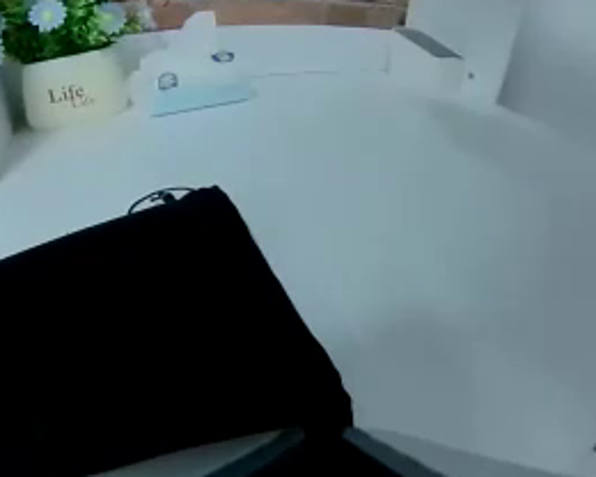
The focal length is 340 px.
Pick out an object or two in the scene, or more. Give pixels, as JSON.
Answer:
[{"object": "bag", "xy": [5, 388]}]

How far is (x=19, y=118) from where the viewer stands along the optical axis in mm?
358

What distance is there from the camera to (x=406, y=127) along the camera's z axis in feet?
1.297

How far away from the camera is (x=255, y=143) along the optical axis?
1.083ft

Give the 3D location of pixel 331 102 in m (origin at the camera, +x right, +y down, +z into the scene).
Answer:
(0.043, -0.183, 0.446)

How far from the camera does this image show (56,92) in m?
0.331

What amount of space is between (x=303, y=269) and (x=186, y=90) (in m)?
0.292

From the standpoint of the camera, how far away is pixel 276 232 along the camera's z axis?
0.220 metres

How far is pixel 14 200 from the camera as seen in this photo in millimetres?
239

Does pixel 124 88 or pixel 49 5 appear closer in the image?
pixel 49 5

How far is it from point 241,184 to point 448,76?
1.507 feet

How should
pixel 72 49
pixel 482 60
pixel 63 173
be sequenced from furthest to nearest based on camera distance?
pixel 482 60, pixel 72 49, pixel 63 173

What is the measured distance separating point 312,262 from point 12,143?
1.209 feet

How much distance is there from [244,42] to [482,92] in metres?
0.416

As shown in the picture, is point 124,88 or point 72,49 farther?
point 124,88

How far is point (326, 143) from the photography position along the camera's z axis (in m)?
0.337

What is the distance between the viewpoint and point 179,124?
0.358 metres

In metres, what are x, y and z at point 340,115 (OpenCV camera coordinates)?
(0.050, -0.149, 0.405)
